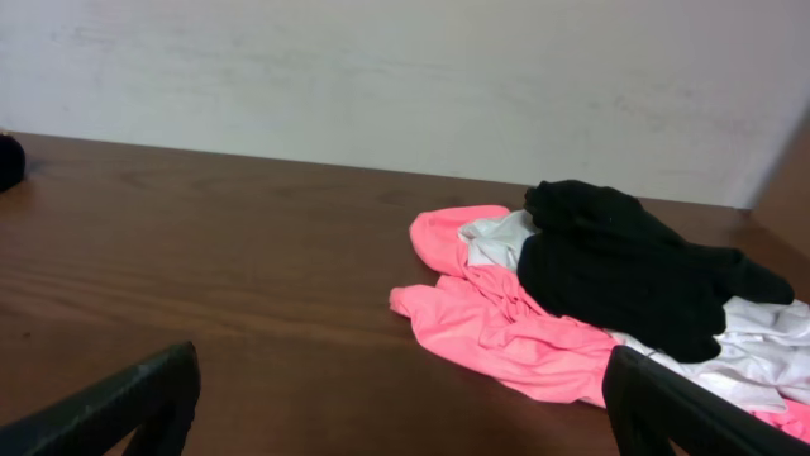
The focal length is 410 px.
| claw tip to the pink garment @ (479, 322) distance | 243 millimeters |
| the white garment @ (494, 236) left/right of gripper | right |
| gripper approach distance the black garment @ (611, 271) | 205 millimeters |
| L/R of the black garment @ (611, 271) w.r.t. gripper | right |
| the white garment @ (494, 236) axial distance ahead of gripper | 303 millimeters |
